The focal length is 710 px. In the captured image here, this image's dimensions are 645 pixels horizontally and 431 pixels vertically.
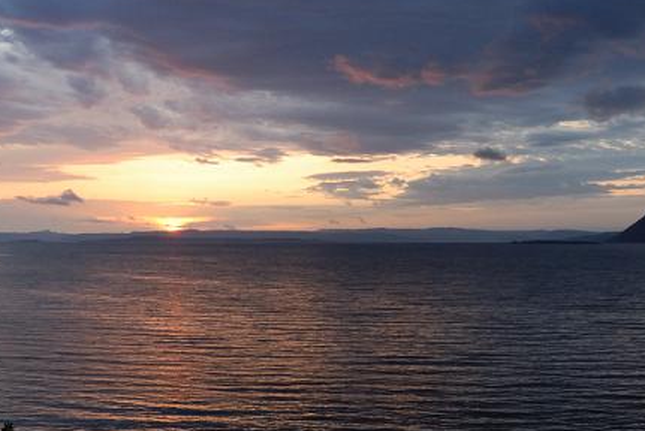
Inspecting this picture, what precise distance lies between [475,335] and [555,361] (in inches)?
594

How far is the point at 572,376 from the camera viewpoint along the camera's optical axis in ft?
168

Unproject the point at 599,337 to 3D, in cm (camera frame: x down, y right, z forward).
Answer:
(1160, 2595, 7046)

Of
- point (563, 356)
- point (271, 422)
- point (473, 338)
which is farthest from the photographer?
point (473, 338)

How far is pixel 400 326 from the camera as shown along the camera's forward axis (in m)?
79.9

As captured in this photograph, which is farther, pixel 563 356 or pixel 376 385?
pixel 563 356

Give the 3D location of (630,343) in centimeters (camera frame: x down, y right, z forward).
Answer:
(1145, 2723, 6663)

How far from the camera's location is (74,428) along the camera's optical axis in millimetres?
35510

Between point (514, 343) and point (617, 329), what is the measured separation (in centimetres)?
1558

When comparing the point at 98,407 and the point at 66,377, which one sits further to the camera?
the point at 66,377

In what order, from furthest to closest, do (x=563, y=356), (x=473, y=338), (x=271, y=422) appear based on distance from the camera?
1. (x=473, y=338)
2. (x=563, y=356)
3. (x=271, y=422)

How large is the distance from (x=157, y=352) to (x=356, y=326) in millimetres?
26435

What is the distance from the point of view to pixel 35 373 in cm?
4914

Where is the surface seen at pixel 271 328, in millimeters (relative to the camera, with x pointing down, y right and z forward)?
(12569, -5713, 78841)

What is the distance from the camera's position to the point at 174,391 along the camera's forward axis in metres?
45.2

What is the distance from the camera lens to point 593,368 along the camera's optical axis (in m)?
54.2

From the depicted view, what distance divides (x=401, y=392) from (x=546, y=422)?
1017 cm

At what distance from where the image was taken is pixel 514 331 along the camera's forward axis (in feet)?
245

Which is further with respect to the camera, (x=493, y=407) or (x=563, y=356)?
(x=563, y=356)

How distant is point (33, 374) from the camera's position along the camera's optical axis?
159 ft

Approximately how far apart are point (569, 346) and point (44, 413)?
45.4 m

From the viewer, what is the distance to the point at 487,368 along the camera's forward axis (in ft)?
177

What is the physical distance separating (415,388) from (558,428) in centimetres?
1169
